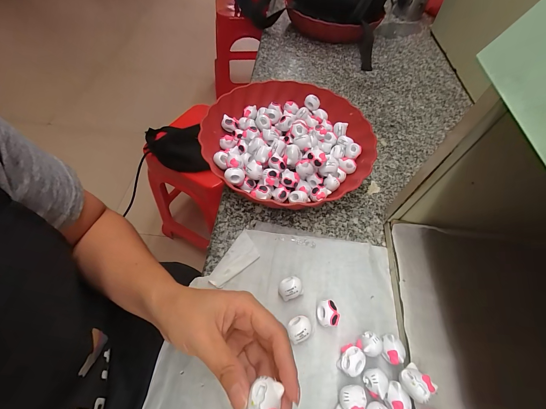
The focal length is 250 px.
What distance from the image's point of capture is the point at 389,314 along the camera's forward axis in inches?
10.66

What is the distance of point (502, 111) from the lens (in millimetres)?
179

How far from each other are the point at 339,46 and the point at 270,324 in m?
0.66

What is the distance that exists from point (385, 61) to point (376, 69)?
0.155 feet

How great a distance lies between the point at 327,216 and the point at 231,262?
0.14 metres

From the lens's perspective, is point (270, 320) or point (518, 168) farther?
point (518, 168)

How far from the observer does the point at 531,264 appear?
11.43 inches

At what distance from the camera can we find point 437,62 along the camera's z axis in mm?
590

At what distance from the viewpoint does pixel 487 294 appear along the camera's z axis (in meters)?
0.28

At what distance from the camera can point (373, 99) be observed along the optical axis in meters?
0.49

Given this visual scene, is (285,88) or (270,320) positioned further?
(285,88)

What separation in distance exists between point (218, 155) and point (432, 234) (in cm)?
29.0

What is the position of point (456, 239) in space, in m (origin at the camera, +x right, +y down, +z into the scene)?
(0.218, 0.042, 0.298)

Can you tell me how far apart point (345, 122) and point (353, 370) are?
1.108 feet

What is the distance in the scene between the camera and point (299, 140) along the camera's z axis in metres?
0.34

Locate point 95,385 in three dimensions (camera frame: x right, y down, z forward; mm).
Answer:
(-162, 165, 229)

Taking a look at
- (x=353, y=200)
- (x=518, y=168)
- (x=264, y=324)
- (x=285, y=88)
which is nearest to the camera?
(x=264, y=324)

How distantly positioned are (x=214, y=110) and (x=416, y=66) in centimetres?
49.0

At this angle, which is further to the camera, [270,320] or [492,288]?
[492,288]

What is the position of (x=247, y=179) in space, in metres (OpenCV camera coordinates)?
(-0.034, -0.034, 0.333)

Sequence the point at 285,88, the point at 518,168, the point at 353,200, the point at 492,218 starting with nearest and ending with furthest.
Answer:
1. the point at 518,168
2. the point at 492,218
3. the point at 353,200
4. the point at 285,88

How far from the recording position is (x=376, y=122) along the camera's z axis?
45.7cm

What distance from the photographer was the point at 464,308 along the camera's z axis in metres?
0.27
